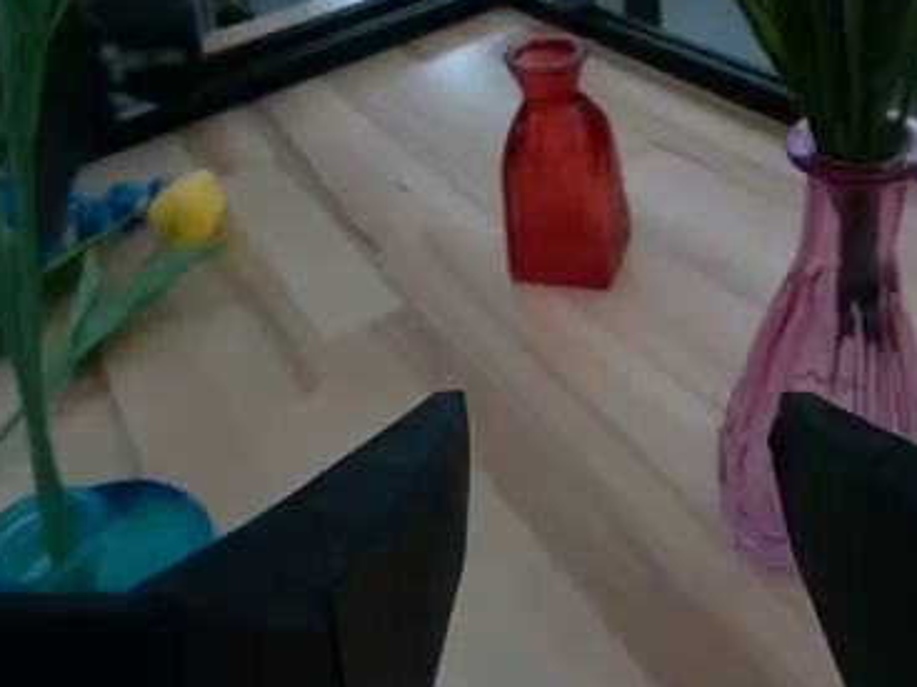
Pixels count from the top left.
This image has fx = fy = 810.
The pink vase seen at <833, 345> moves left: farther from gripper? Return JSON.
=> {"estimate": false}
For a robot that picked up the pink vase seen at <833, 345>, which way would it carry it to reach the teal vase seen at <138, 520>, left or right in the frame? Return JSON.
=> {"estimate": "left"}
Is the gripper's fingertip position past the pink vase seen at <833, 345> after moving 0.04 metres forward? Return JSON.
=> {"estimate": false}
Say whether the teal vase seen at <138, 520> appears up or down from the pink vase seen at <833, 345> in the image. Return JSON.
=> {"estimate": "down"}
